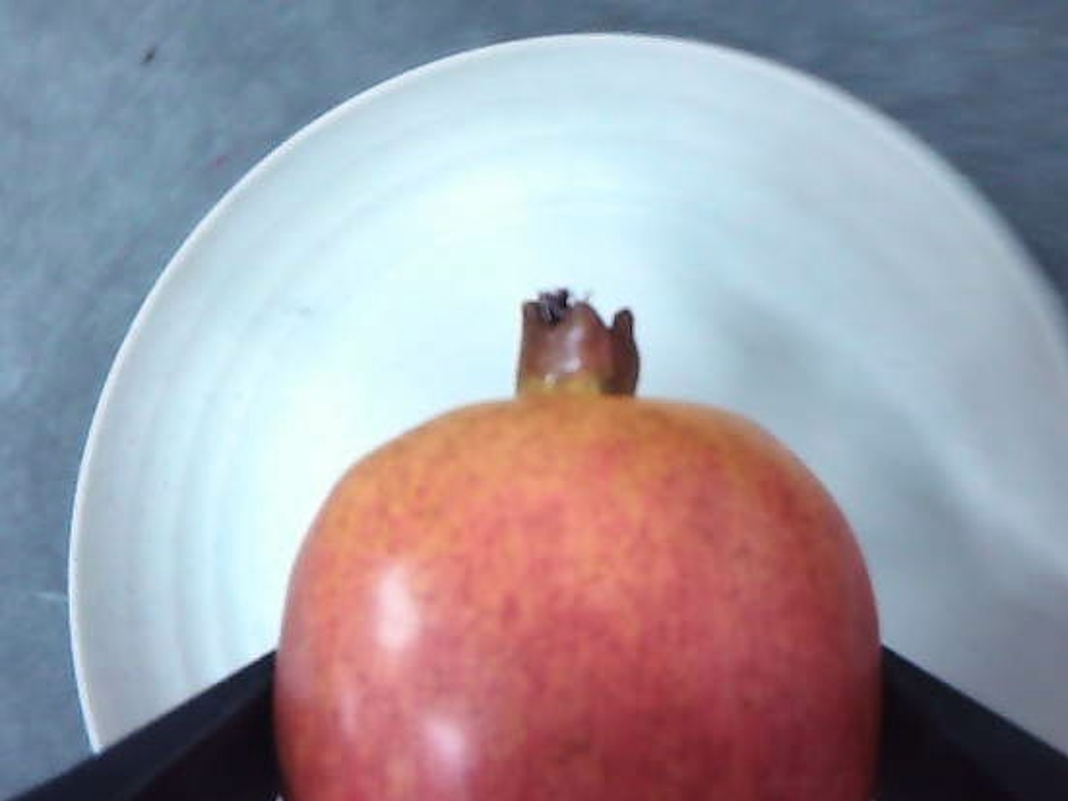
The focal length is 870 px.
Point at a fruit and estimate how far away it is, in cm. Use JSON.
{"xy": [578, 693], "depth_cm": 8.1}
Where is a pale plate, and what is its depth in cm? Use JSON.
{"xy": [822, 286], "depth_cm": 17.7}
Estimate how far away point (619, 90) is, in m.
0.184
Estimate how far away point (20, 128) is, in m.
0.244
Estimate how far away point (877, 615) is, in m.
0.106
